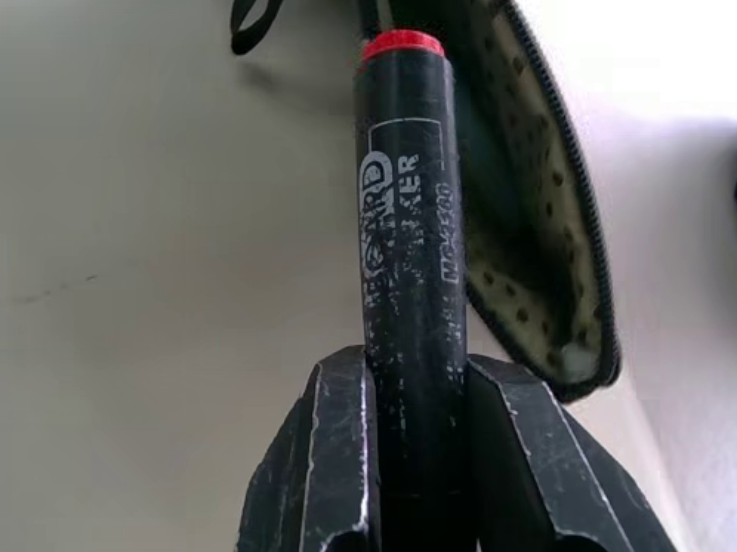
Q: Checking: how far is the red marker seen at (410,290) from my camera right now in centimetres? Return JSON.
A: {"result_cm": 8.9}
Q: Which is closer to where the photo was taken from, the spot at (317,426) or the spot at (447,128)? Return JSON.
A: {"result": "spot at (317,426)"}
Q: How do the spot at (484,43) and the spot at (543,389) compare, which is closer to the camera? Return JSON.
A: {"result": "spot at (543,389)"}
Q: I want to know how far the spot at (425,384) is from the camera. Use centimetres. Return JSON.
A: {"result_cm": 8.5}
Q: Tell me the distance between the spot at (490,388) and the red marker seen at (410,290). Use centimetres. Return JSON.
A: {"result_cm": 1.9}
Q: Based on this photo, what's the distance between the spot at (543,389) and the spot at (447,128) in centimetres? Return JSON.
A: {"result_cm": 4.7}
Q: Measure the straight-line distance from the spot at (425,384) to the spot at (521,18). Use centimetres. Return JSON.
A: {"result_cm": 11.8}
